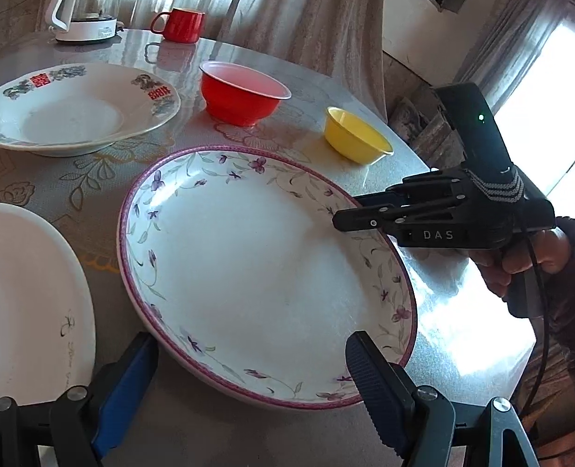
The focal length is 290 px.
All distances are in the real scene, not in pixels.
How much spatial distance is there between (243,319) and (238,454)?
7.3 centimetres

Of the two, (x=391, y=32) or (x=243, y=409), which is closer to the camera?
(x=243, y=409)

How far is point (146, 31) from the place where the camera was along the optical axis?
1.718 feet

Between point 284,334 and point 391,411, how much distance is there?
0.304ft

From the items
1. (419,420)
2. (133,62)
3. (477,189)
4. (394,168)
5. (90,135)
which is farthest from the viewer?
(394,168)

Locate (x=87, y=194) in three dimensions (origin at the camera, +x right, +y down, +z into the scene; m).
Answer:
(-0.134, -0.029, 0.160)

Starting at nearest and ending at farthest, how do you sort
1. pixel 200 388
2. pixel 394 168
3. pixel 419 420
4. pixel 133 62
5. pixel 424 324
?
pixel 419 420 < pixel 200 388 < pixel 424 324 < pixel 133 62 < pixel 394 168

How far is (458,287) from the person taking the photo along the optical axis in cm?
30.9

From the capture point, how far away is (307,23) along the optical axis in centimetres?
142.9

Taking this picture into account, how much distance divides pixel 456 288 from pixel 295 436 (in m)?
0.28

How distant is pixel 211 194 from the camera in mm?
198

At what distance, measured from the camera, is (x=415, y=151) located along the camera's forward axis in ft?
7.59

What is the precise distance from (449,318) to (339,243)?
6.07 inches

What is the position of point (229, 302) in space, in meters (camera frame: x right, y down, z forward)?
(-0.032, 0.038, 0.154)

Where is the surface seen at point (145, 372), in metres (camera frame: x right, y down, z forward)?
(-0.051, 0.051, 0.086)

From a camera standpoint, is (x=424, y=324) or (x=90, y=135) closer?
(x=90, y=135)

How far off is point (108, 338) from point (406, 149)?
0.70 metres

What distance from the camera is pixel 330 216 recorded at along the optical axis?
240mm

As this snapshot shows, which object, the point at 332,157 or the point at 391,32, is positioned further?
the point at 391,32

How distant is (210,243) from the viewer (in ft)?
0.57

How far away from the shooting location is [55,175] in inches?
6.11

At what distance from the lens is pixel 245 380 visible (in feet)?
0.39

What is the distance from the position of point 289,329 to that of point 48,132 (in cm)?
25.2
